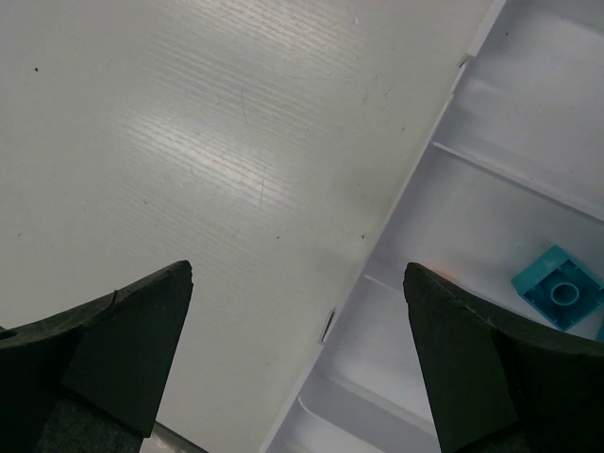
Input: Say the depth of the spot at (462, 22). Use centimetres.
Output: About 19.4 centimetres
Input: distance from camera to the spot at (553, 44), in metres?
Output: About 0.184 metres
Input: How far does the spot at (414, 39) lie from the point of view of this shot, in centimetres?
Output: About 20.2 centimetres
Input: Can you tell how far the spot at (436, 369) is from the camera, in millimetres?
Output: About 111 millimetres
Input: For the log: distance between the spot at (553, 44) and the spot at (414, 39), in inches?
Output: About 2.7 inches
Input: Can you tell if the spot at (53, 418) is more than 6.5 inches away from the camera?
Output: No
